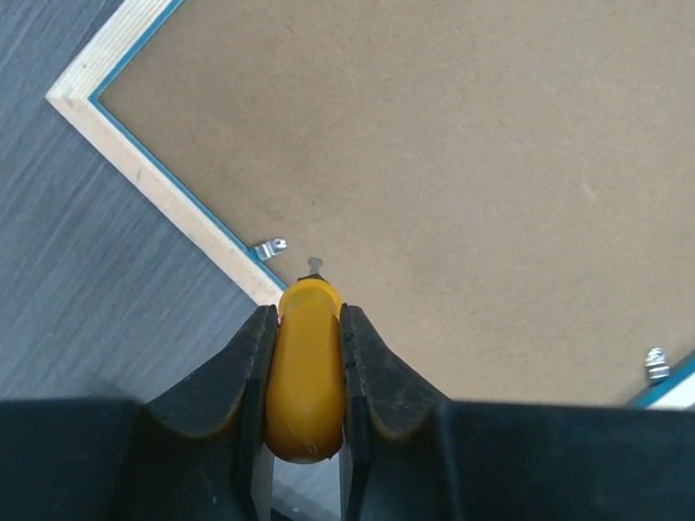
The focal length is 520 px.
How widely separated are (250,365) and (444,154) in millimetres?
186

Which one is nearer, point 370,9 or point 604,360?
point 370,9

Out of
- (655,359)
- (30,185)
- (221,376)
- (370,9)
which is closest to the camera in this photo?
(221,376)

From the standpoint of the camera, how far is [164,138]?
249 millimetres

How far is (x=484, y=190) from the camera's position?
26.0cm

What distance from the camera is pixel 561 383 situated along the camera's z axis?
0.943ft

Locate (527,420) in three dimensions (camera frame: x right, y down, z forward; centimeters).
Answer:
(1.1, 1.0, 3.4)

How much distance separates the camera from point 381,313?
27.5 centimetres

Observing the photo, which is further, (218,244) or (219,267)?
(219,267)

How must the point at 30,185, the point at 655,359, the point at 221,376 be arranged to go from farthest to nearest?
the point at 655,359
the point at 30,185
the point at 221,376

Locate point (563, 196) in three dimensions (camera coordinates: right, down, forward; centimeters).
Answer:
(10.5, -3.2, 26.2)

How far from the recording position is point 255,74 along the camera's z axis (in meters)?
0.243

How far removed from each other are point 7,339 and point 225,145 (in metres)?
0.167

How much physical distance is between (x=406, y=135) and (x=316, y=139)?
4.4 centimetres

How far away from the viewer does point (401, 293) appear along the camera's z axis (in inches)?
10.72

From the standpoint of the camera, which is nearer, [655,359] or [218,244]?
[218,244]

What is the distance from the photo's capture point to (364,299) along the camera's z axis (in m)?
0.272

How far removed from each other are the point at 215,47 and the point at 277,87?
0.112 feet

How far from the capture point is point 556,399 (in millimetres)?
290

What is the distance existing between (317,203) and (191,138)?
0.227 feet

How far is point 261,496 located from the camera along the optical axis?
0.096 metres

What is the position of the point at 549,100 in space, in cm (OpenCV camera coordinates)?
(9.5, -7.5, 25.1)

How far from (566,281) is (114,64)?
24.3cm
